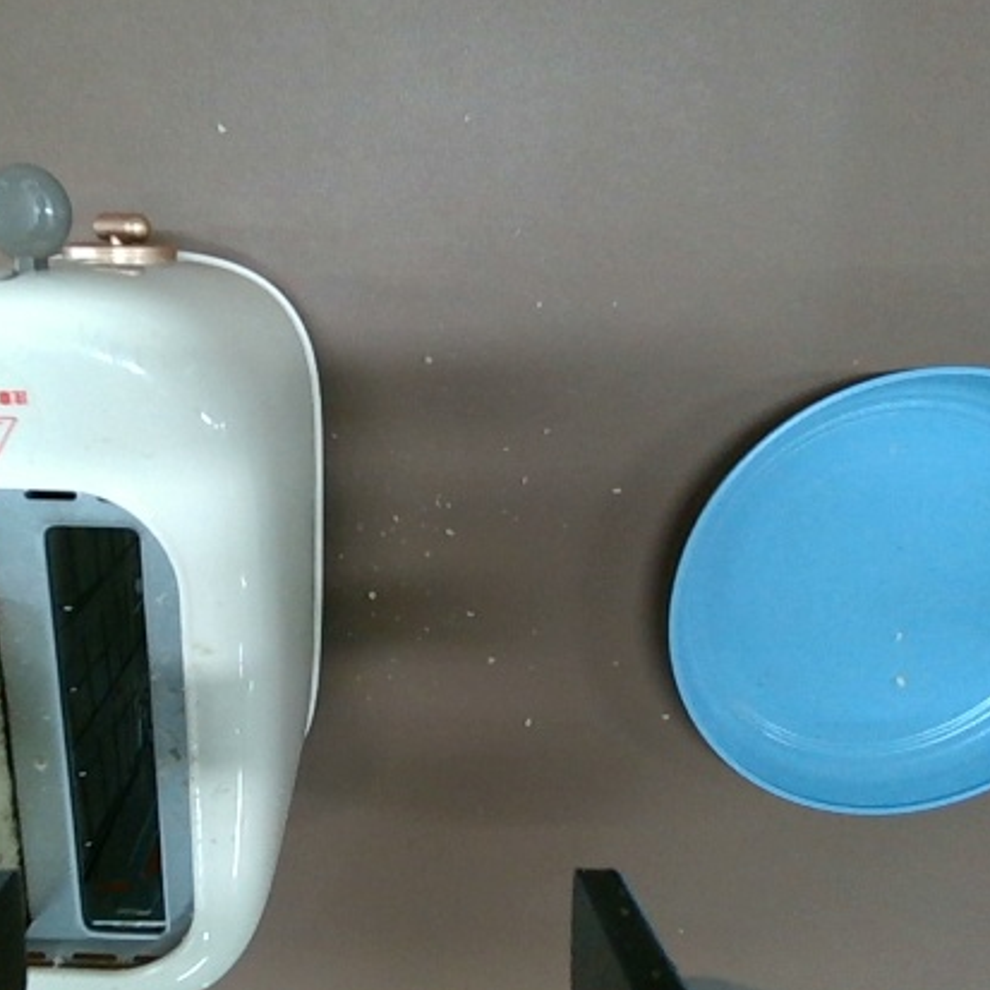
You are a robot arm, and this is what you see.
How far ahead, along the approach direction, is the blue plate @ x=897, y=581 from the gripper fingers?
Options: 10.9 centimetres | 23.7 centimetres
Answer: 23.7 centimetres
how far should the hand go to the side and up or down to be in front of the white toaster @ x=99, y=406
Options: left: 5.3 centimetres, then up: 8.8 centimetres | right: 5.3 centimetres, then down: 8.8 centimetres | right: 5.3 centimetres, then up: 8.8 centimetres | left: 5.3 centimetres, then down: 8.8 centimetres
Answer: left: 5.3 centimetres, then up: 8.8 centimetres
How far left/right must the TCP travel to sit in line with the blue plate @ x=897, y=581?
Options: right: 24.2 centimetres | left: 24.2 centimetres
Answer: right: 24.2 centimetres
